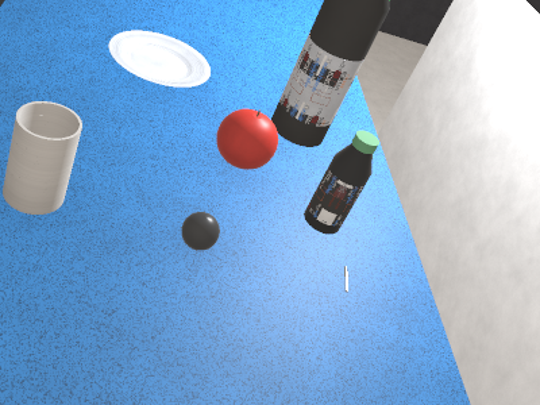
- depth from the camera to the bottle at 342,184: 78 centimetres
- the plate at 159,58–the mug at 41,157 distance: 44 centimetres
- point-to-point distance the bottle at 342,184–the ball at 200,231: 19 centimetres
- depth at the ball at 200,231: 69 centimetres
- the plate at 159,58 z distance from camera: 101 centimetres
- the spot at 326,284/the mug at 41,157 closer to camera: The mug at 41,157
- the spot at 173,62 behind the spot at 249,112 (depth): 18 centimetres
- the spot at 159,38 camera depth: 104 centimetres
